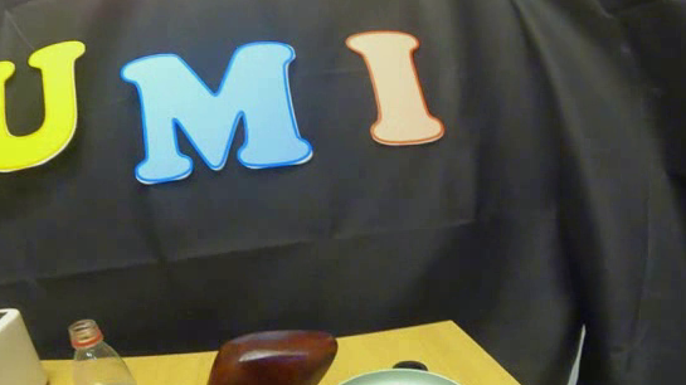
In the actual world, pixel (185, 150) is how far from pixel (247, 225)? As the crow flies, pixel (185, 150) to pixel (247, 225) is 8.1 inches.
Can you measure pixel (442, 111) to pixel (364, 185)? The vector from pixel (442, 111) to pixel (364, 185) has a length of 10.2 inches.
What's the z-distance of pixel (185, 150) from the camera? Relative to the camera, pixel (185, 150) sits at a depth of 29.0 inches.
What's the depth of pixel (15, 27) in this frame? Along the camera's viewing axis, pixel (15, 27) is 25.1 inches out.
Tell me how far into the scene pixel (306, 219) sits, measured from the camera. In camera coordinates, pixel (306, 219) has a depth of 30.7 inches.
